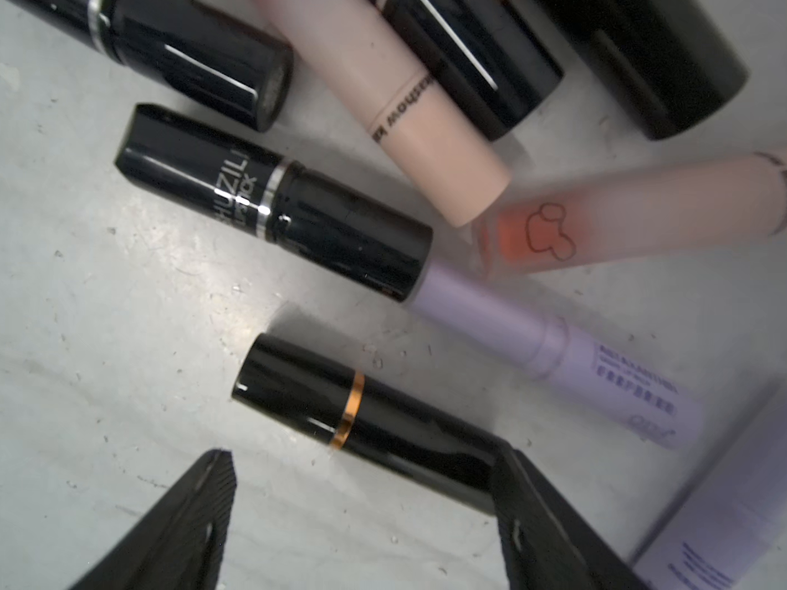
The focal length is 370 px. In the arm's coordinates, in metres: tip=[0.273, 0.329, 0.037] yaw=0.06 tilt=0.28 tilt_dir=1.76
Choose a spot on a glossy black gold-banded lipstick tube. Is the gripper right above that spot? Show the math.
Glossy black gold-banded lipstick tube: pixel (341, 396)
Where the gripper would land: (365, 459)
Offset right in the image ~ -0.007 m
Offset up in the image ~ 0.016 m
Image right, in the arm's axes = (cos(yaw), sin(yaw)) = (cos(0.06), sin(0.06)) = (0.998, 0.060)
Image up, in the arm's axes = (-sin(yaw), cos(yaw)) = (-0.060, 0.998)
Move = offset right * image right + offset up * image up = -0.007 * (0.998, 0.060) + 0.016 * (-0.060, 0.998) = (-0.008, 0.016) m
Target = tip + move = (0.273, 0.329) + (-0.008, 0.016) = (0.265, 0.345) m
Distance to move = sqrt((-0.008)**2 + 0.016**2) = 0.018 m
Lined up (within 0.02 m)? 0.018 < 0.02, so yes
